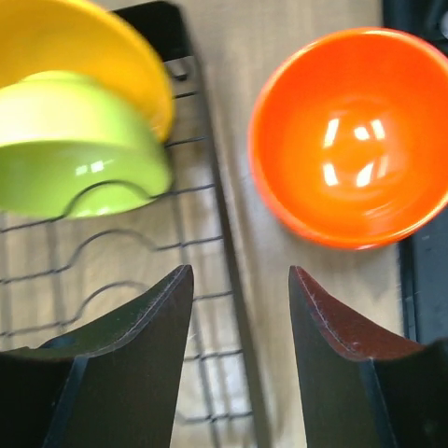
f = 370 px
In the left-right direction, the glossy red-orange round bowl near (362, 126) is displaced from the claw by 2.8 in to the right.
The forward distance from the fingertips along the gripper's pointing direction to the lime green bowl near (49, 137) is 2.2 in.
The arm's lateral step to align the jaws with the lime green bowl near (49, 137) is 3.4 in to the left.
